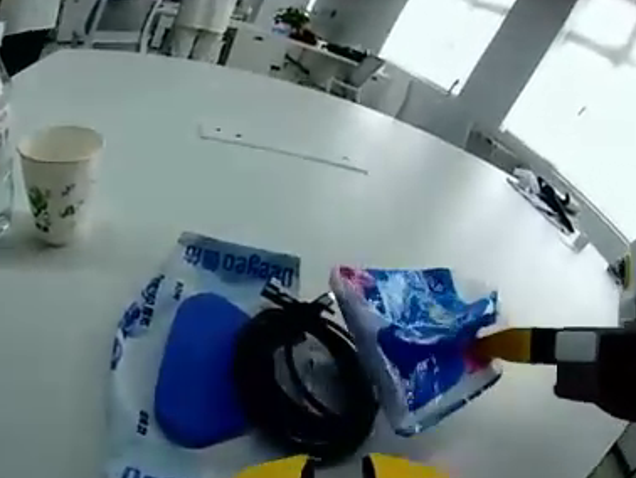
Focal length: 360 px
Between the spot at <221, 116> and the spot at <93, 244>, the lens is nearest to the spot at <93, 244>.
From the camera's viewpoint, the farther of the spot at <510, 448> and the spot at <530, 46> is the spot at <530, 46>.
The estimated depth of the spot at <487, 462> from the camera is 22.2 centimeters.
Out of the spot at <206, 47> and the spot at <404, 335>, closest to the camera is the spot at <404, 335>.
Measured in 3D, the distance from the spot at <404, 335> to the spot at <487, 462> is 15.1 centimeters.
